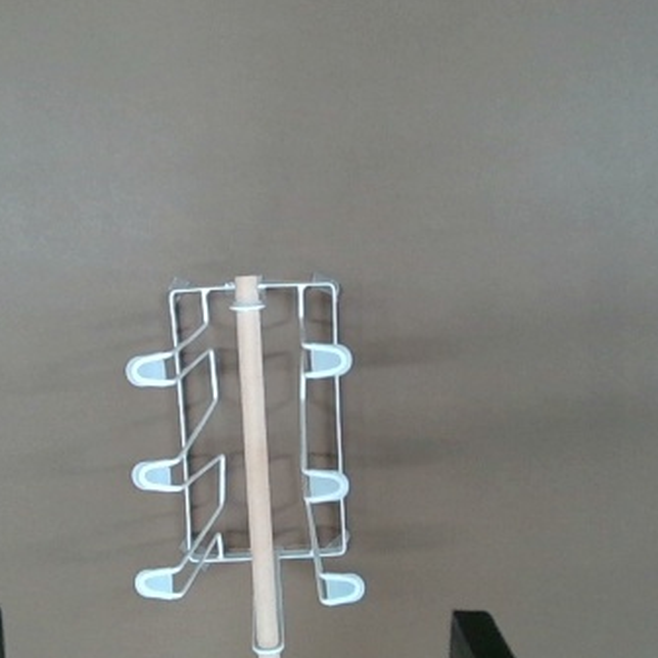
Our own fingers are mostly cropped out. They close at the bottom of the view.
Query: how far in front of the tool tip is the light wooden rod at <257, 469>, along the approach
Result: 28.7 centimetres in the pointing direction.
